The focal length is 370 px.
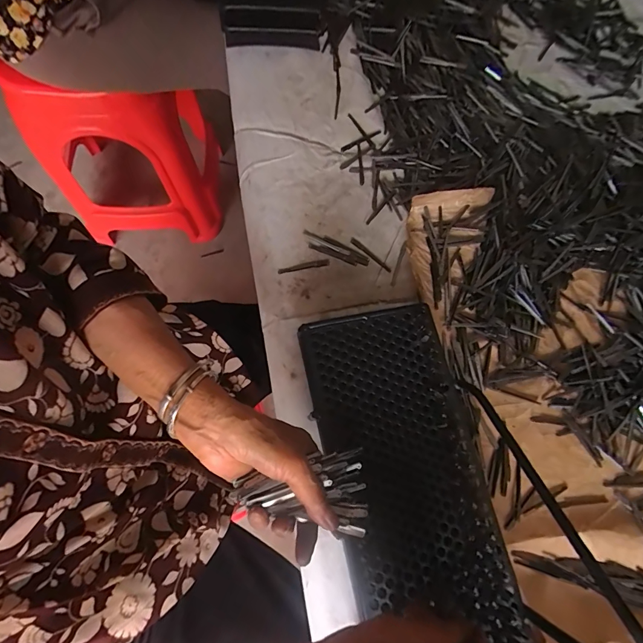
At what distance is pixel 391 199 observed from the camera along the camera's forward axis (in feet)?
1.74

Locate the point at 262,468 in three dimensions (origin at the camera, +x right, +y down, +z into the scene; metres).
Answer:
(-0.046, 0.114, 0.289)

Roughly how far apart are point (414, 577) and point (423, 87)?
25.40 inches

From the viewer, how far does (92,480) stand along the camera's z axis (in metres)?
0.32

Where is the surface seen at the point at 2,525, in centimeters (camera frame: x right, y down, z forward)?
(-20.8, 13.3, 24.2)

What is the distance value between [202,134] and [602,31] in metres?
1.01

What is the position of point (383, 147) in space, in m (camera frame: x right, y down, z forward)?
(0.092, -0.259, 0.558)

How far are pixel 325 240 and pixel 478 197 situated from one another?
225mm

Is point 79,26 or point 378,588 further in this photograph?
point 79,26

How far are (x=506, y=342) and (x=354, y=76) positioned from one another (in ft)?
1.56

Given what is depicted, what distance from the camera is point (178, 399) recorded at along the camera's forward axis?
0.29 metres

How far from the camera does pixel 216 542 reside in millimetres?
453

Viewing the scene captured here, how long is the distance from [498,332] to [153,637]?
52.0 centimetres

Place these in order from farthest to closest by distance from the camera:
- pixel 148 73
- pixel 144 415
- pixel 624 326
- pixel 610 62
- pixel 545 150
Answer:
1. pixel 148 73
2. pixel 610 62
3. pixel 545 150
4. pixel 624 326
5. pixel 144 415

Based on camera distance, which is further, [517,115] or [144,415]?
[517,115]

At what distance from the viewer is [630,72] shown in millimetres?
616

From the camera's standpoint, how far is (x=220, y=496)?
490 millimetres

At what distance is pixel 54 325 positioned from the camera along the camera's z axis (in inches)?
11.18

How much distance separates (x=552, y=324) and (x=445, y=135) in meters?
0.31

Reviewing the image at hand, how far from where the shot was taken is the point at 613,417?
45.1 centimetres

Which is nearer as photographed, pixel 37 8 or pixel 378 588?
pixel 378 588

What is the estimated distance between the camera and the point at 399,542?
0.34m

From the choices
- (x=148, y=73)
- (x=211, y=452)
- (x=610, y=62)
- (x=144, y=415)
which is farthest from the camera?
(x=148, y=73)
